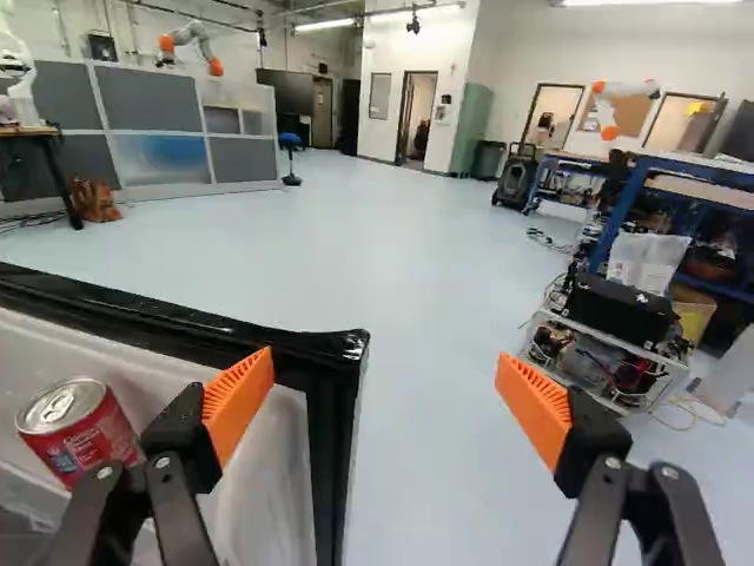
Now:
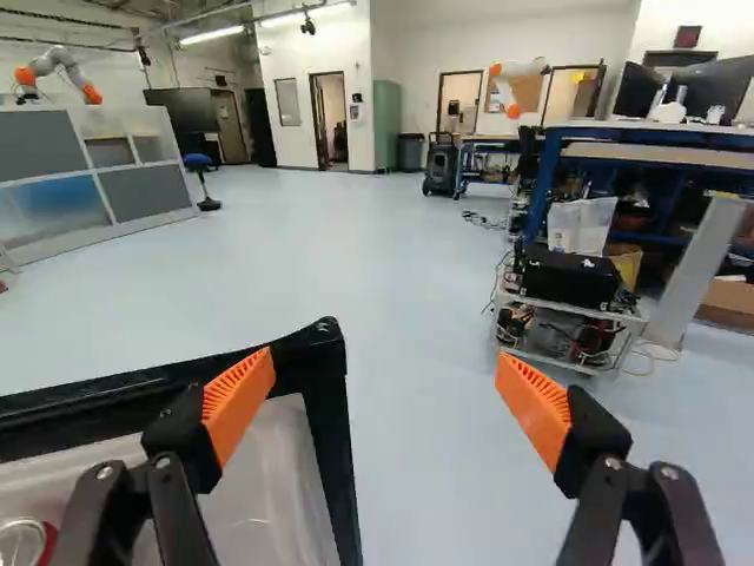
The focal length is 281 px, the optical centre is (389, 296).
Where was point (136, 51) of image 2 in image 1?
[256, 32]
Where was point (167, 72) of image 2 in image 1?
[279, 55]
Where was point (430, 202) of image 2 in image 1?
[498, 213]
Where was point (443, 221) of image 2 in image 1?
[507, 235]
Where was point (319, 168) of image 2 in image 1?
[395, 162]
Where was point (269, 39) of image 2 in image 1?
[374, 34]
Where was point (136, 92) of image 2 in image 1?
[250, 70]
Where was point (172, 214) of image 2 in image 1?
[260, 183]
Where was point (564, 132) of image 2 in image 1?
[656, 163]
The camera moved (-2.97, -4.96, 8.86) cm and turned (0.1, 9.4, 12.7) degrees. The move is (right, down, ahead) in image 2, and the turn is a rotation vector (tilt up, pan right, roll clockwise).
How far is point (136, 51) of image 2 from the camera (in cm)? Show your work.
Same point in image 1: (256, 32)
Lens distortion: too large to triangulate
Depth ≈ 590.3 cm
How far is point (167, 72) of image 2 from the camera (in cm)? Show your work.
Same point in image 1: (279, 55)
Lens distortion: too large to triangulate
Depth ≈ 641.4 cm
